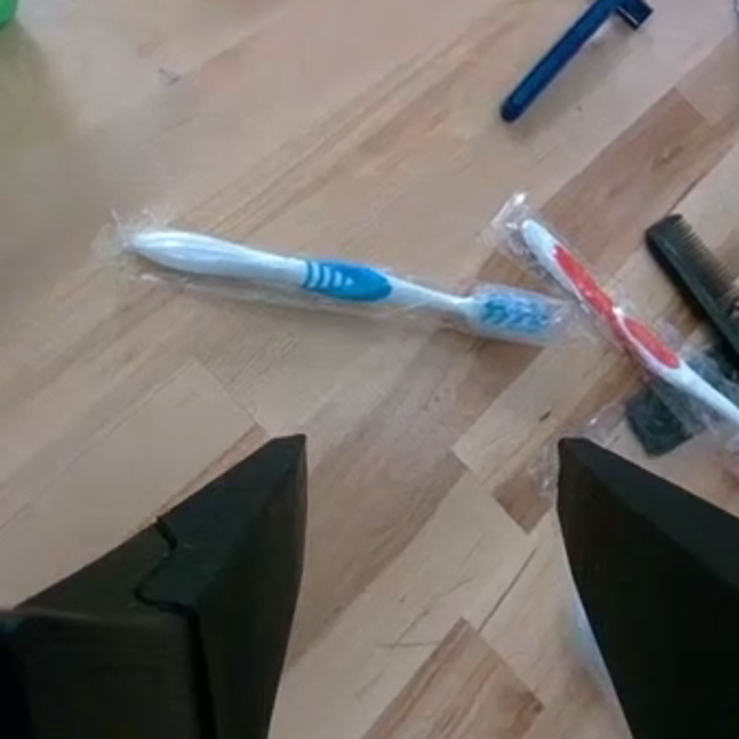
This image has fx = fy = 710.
**Question:** To tap the toothbrush @ <515, 315> on the edge farthest from the gripper, which edge should the gripper aim for, right or left as seen by the camera?
**Answer:** Right.

**Question:** If the toothbrush @ <515, 315> were pushed sideways toward the image's nearest edge, would it go right or left?
**Answer:** Right.

